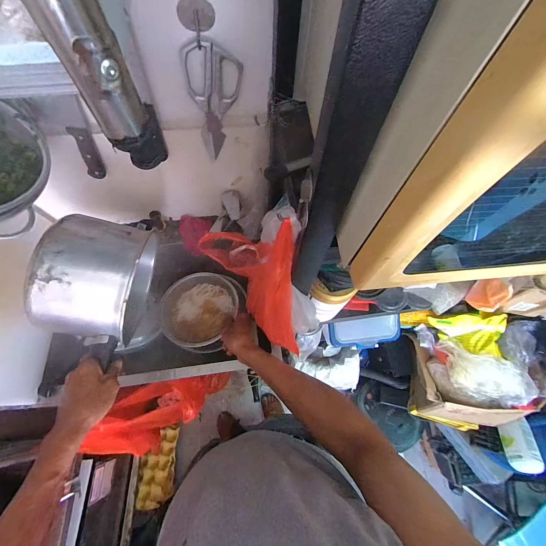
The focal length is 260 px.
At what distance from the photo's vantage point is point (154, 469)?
3.407 feet

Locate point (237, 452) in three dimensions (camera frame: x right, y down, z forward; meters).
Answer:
(-0.056, 0.282, 0.416)

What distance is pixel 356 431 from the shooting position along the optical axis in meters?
0.390

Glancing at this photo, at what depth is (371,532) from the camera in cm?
23.5

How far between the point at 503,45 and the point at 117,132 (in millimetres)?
206

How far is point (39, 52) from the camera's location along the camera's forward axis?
132 millimetres

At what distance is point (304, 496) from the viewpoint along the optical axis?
29.8cm

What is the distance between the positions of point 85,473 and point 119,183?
0.743m

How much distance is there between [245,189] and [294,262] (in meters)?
0.348

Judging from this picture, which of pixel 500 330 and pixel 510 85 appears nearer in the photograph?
pixel 510 85

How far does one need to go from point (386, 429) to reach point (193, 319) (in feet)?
3.059

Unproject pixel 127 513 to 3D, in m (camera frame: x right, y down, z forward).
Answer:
(-0.476, 0.789, 0.869)

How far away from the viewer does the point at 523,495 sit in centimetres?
101.4

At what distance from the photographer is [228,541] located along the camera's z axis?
266mm

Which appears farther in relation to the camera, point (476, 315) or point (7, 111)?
point (476, 315)

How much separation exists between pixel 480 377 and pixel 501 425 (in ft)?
0.729

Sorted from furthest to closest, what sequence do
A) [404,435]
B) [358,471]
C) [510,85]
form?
[404,435] → [358,471] → [510,85]

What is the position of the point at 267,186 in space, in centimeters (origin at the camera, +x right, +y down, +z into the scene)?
(-1.2, -18.8, 57.4)

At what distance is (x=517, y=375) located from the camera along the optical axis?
702 millimetres

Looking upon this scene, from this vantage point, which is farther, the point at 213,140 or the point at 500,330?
the point at 500,330

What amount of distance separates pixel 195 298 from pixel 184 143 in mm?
362

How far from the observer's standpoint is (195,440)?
4.107 feet

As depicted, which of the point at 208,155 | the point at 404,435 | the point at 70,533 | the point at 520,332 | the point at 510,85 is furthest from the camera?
the point at 404,435
